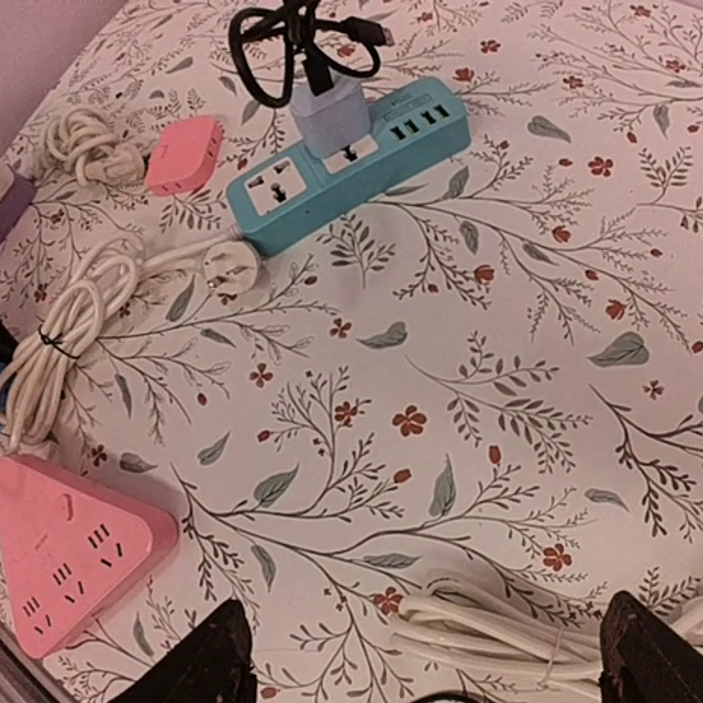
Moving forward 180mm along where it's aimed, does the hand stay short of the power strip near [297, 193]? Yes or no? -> yes
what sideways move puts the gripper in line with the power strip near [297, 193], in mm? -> Roughly 72mm to the left for the power strip near [297, 193].
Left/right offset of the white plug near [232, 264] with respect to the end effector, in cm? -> 11.1cm to the left to line up with the white plug near [232, 264].
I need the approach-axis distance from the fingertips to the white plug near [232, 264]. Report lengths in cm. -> 22.6cm along the approach axis.
